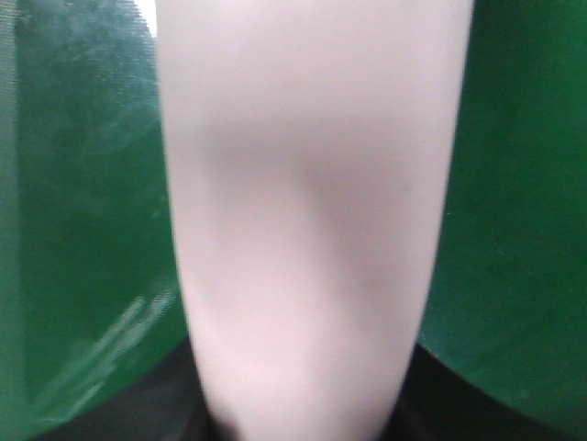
<question>If I'm looking through this camera, how far away is the spot at (109,304)? Answer in a sentence.</question>
<answer>Seen from the camera, the spot at (109,304) lies at a depth of 19.3cm.</answer>
<question>Figure out whether the spot at (61,213) or the spot at (426,77) is nearer the camera. Answer in a sentence.</question>
<answer>The nearer to the camera, of the spot at (426,77) and the spot at (61,213), is the spot at (426,77).</answer>
<question>Relative to the camera, is the spot at (496,110) nearer than the spot at (179,74)? Answer yes or no.</question>
<answer>No.</answer>
<question>Depth of the handle at (303,221) from the viewer? Answer in a sentence.</question>
<answer>The handle at (303,221) is at a depth of 6.7cm.</answer>
<question>Tell which is farther away: the spot at (196,82) or the spot at (100,225). Answer in a sentence.</question>
<answer>Depth comparison of the spot at (196,82) and the spot at (100,225): the farther is the spot at (100,225).</answer>
